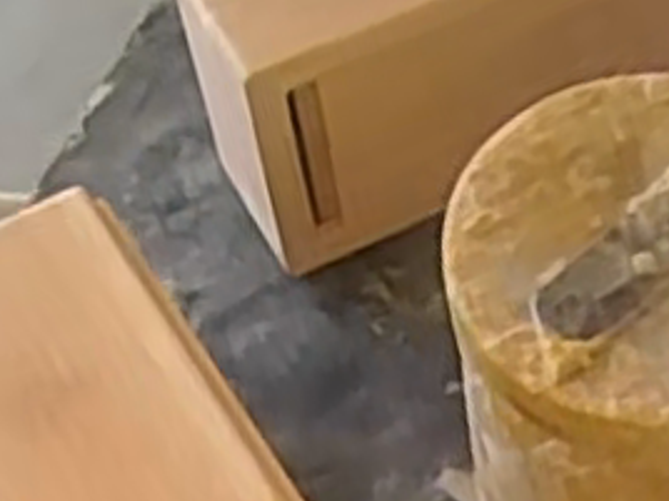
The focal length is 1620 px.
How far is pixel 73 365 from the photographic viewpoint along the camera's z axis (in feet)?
1.087

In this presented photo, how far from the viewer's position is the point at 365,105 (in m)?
0.400

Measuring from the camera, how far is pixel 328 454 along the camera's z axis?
39.9cm

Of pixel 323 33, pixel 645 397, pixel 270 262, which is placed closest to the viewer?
pixel 645 397

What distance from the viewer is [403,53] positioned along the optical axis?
1.283 feet

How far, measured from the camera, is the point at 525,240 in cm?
31.9

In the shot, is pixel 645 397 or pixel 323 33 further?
pixel 323 33

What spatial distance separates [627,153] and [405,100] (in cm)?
8.8

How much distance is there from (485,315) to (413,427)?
0.324 ft

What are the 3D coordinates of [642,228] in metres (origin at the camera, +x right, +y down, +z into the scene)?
(0.060, -0.004, 0.311)

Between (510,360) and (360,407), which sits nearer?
(510,360)

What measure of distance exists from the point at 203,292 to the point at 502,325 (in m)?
0.143

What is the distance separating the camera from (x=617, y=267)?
30.8cm

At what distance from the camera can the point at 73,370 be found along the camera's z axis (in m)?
0.331

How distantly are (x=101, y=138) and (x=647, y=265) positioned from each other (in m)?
0.212

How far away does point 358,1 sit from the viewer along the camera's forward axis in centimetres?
38.6

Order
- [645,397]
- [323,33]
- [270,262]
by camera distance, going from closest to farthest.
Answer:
[645,397] → [323,33] → [270,262]

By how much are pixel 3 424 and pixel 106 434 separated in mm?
21

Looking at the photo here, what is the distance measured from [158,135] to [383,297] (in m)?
0.090

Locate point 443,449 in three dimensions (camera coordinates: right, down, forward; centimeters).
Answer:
(2.7, 4.9, 39.7)

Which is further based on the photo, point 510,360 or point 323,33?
point 323,33

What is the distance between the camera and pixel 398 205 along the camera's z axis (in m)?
0.429

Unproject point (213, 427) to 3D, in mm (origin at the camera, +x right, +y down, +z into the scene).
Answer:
(-23, 34, 316)
